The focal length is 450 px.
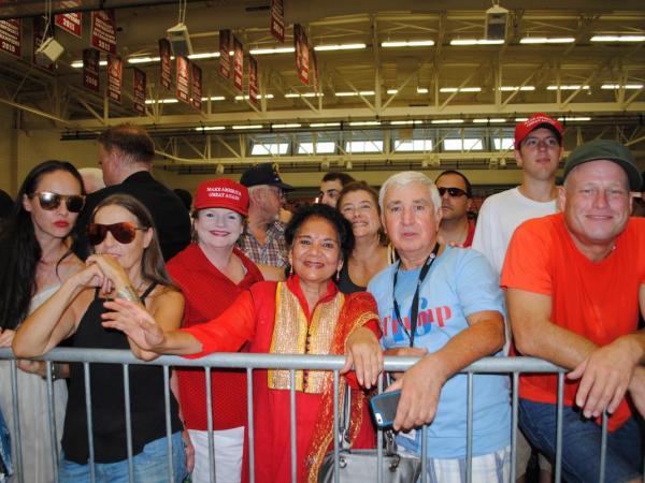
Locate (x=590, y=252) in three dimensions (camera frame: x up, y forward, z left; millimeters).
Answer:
(-49, 1922, -1155)

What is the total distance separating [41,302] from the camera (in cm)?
235

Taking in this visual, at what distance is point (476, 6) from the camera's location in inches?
296

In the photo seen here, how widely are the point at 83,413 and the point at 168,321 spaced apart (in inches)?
21.6

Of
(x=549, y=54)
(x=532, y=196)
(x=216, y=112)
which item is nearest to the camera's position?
(x=532, y=196)

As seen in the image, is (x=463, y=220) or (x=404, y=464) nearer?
(x=404, y=464)

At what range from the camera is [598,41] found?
36.5 ft

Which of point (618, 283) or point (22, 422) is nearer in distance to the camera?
point (618, 283)

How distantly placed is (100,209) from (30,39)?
922 cm

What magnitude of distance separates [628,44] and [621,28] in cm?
199

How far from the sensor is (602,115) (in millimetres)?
14180

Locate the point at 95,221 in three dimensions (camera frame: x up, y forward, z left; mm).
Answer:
(97, 2174, 1108)

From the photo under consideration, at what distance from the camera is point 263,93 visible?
45.6 feet

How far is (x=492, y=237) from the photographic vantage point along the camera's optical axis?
123 inches

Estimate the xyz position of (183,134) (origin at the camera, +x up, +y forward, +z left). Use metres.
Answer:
(3.93, 16.41, 5.12)

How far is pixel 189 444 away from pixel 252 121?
44.4ft

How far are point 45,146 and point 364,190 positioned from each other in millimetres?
18082

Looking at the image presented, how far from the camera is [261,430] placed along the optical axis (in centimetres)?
201

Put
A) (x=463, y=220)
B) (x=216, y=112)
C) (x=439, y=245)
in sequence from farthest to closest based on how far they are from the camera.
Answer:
(x=216, y=112)
(x=463, y=220)
(x=439, y=245)

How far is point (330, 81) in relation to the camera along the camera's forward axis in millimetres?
15375

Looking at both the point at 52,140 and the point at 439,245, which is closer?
the point at 439,245

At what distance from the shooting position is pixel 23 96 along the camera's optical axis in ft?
55.7

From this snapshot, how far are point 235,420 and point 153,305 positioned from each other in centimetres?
79
